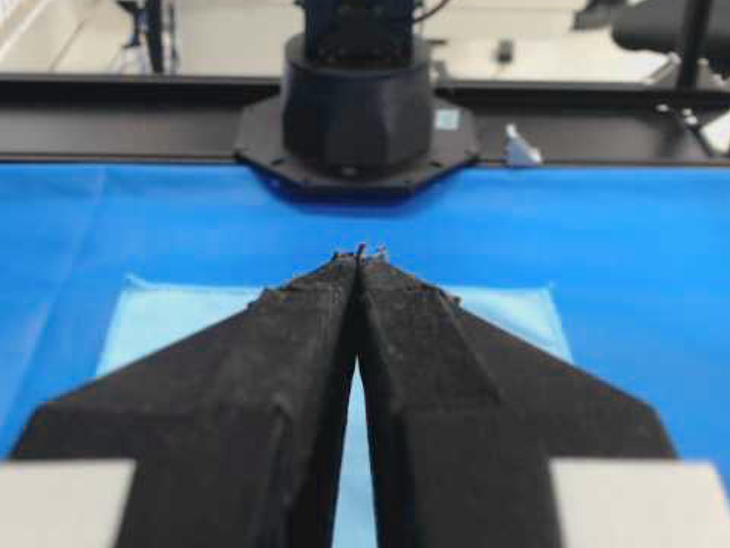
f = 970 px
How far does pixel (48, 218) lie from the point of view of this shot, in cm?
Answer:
78.1
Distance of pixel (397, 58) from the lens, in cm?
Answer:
79.0
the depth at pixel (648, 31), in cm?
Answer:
199.3
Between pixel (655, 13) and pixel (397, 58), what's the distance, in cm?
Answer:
144.3
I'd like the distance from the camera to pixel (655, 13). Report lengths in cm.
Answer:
205.2
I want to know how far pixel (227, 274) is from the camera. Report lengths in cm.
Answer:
71.2
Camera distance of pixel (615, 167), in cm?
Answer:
87.5
